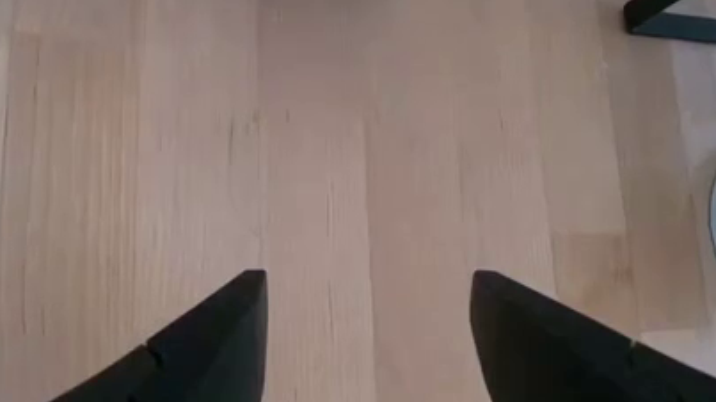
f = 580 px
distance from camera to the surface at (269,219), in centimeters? around 23.1 centimeters
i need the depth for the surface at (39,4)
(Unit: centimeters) around 21.3 centimeters
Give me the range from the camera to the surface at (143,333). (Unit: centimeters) around 20.6 centimeters
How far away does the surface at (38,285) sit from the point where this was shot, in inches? around 7.7 inches
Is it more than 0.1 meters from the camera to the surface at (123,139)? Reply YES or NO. YES
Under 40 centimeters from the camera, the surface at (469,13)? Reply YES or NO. YES
